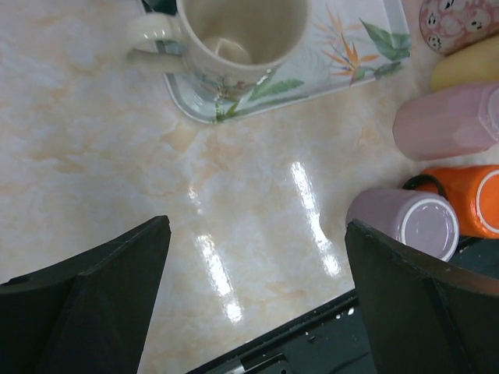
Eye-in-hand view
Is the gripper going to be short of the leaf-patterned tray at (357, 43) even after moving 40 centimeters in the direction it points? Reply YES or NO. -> NO
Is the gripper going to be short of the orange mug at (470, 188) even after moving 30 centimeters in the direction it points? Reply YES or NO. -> NO
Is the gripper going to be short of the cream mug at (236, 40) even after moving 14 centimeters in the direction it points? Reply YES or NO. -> YES
